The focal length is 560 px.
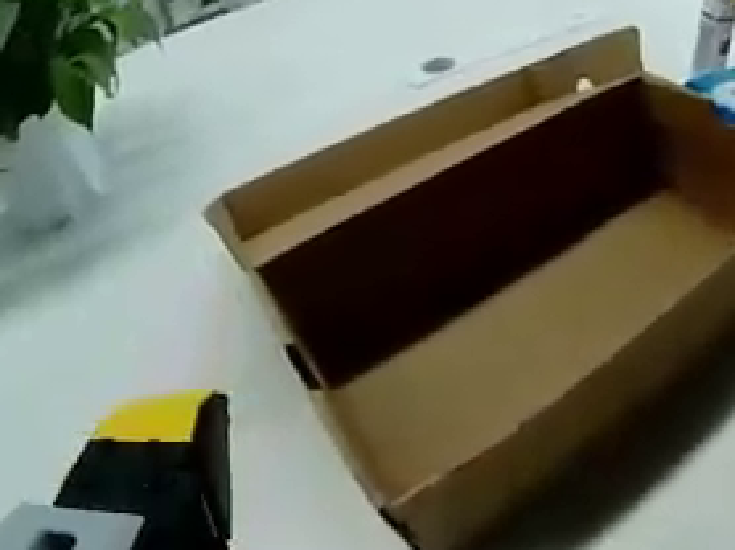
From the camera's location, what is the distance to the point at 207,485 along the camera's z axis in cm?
9.8

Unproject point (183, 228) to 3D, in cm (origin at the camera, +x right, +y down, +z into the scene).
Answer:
(-17.3, -3.4, 50.2)

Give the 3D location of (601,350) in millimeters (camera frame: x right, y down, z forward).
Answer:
(130, 47, 298)

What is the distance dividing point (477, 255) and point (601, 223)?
97 mm

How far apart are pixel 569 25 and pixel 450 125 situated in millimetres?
298

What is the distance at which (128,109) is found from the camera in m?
0.77

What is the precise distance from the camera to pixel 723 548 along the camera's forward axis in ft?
0.66

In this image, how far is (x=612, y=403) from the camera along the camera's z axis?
0.714 ft

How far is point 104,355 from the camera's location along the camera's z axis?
41.0 cm

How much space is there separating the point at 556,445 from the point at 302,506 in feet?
0.48

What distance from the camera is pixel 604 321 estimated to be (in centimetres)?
31.0

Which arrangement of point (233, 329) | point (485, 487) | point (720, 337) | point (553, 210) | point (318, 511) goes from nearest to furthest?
point (485, 487)
point (720, 337)
point (318, 511)
point (553, 210)
point (233, 329)

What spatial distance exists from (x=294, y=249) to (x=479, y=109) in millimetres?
253

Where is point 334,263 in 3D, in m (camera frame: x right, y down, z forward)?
(-0.018, -0.006, 0.311)

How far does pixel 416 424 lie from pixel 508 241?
136 mm

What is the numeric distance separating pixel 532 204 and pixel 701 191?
4.93 inches

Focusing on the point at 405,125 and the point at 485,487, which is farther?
the point at 405,125

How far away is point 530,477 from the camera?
220 mm

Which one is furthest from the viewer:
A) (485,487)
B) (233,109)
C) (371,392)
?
(233,109)

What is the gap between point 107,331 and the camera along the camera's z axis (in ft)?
1.41

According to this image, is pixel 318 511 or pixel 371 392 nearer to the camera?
pixel 318 511

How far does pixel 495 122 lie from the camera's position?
47.0cm

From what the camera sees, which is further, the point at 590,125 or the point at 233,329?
the point at 233,329
